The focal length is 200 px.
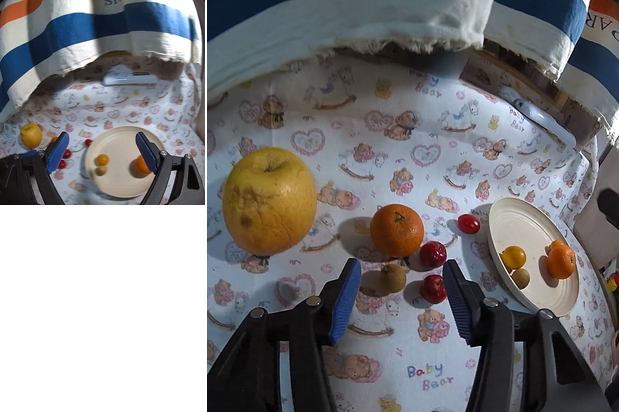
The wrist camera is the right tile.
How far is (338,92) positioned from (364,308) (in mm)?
185

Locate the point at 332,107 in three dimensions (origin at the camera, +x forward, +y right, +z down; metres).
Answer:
(0.156, -0.072, -0.091)

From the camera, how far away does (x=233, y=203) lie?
0.310ft

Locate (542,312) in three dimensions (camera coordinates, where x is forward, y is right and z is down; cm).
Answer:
(6.4, 5.7, 4.5)

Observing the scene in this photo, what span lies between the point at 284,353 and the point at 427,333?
0.384 ft

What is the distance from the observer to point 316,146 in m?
0.182

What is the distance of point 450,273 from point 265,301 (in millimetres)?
143

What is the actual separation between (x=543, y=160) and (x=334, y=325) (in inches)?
14.20

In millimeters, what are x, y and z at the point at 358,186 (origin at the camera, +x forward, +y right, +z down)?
(222, -62, -22)

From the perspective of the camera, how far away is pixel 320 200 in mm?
201

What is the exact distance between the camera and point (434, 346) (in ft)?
0.445

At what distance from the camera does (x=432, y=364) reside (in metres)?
0.124

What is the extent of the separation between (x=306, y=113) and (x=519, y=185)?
1.116 ft

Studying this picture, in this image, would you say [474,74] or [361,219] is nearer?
[361,219]

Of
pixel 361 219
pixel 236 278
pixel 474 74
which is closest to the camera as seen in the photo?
pixel 236 278

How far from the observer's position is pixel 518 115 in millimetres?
212

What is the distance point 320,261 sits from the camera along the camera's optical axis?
6.17 inches

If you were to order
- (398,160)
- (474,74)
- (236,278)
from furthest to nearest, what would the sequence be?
(474,74)
(398,160)
(236,278)

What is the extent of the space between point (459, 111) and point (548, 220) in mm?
250

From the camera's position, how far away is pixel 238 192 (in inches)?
3.73

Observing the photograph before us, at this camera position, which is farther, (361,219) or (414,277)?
(361,219)

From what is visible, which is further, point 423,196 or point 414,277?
point 423,196

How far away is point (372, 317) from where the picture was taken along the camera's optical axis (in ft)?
0.457
